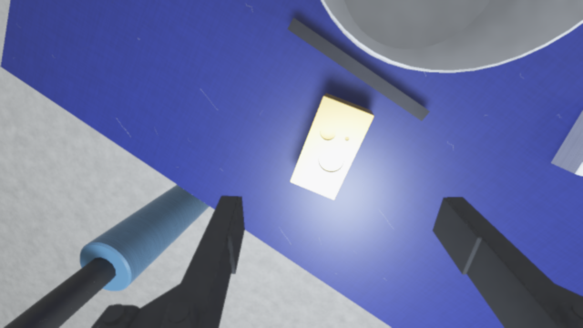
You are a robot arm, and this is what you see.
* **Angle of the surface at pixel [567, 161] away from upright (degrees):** 0
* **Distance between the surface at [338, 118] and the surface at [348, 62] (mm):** 56
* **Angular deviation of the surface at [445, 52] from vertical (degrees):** 14
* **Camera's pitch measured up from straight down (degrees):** 22
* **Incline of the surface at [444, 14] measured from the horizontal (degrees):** 0
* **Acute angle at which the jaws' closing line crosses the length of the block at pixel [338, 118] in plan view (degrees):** 71
